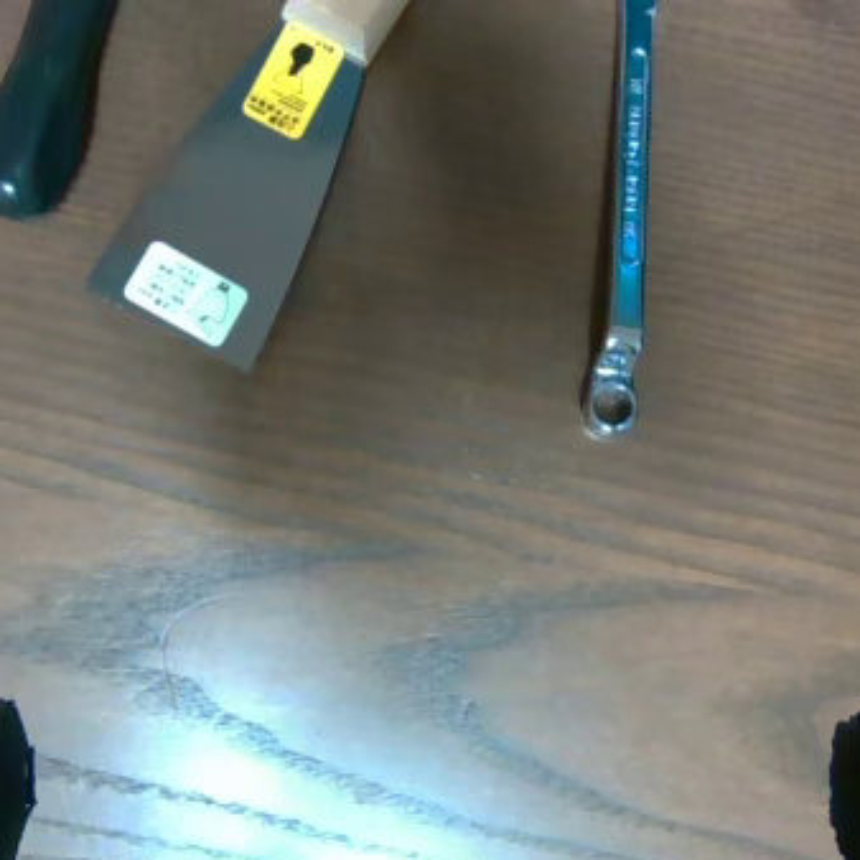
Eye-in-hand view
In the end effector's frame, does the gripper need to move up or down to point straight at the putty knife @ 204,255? up
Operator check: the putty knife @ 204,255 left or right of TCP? left
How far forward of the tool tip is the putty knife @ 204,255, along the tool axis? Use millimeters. 158 millimeters
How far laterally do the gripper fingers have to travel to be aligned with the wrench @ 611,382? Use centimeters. right: 5.1 centimeters
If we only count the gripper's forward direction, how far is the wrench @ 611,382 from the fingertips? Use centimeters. 15.3 centimeters
